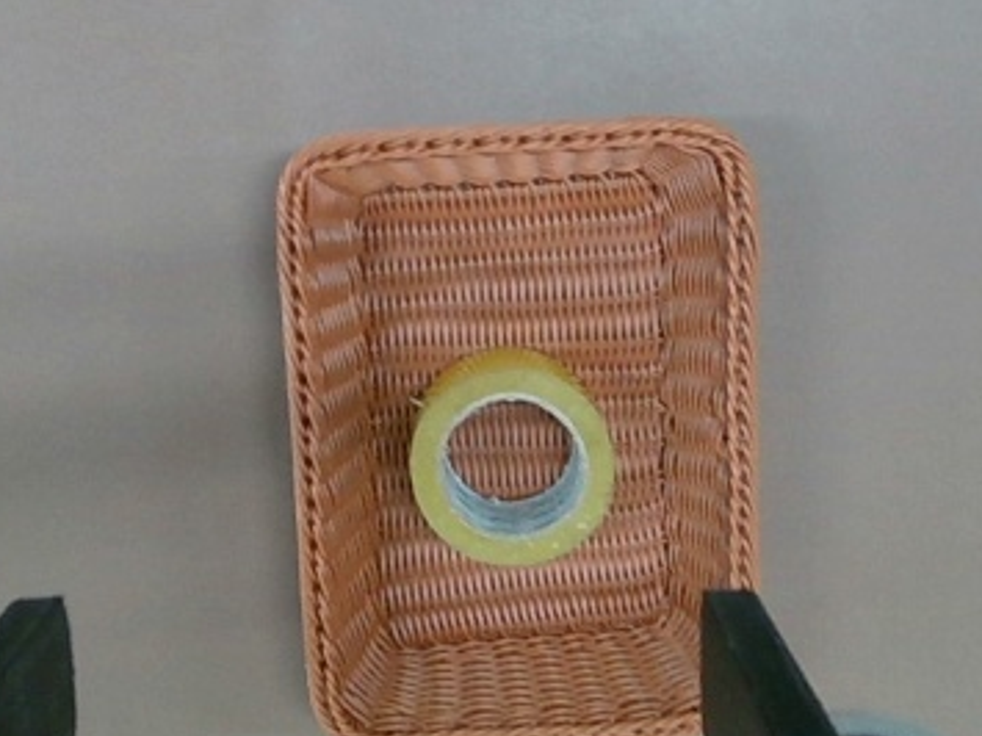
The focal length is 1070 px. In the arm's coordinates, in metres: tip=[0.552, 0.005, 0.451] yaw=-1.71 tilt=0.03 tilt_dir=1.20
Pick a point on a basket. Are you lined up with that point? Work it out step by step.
Basket: at (590, 244)
Going straight down, the gripper lands at: (452, 245)
Gap right in the picture ≈ 0.076 m
Gap up in the picture ≈ 0.000 m
Picture right, in the arm's axes = (cos(yaw), sin(yaw)) = (cos(-1.71), sin(-1.71)) = (-0.139, -0.990)
Picture up, in the arm's axes = (-sin(yaw), cos(yaw)) = (0.990, -0.139)
Move = gap right × picture right + gap up × picture up = 0.076 × (-0.139, -0.990) + 0.000 × (0.990, -0.139) = (-0.011, -0.075) m
Goal = tip + move = (0.552, 0.005) + (-0.011, -0.075) = (0.541, -0.070) m
Length of the move = √((-0.011)² + (-0.075)²) = 0.076 m
Lined up (within 0.02 m)? 0.076 ≥ 0.02, so no
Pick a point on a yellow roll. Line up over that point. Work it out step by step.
Yellow roll: at (535, 529)
Going straight down, the gripper lands at: (452, 245)
Gap right in the picture ≈ 0.042 m
Gap up in the picture ≈ -0.150 m
Picture right, in the arm's axes = (cos(yaw), sin(yaw)) = (cos(-1.71), sin(-1.71)) = (-0.139, -0.990)
Picture up, in the arm's axes = (-sin(yaw), cos(yaw)) = (0.990, -0.139)
Move = gap right × picture right + gap up × picture up = 0.042 × (-0.139, -0.990) + (-0.150) × (0.990, -0.139) = (-0.154, -0.021) m
Goal = tip + move = (0.552, 0.005) + (-0.154, -0.021) = (0.398, -0.016) m
Length of the move = √((-0.154)² + (-0.021)²) = 0.155 m
Lined up before the move (within 0.02 m)? 0.155 ≥ 0.02, so no
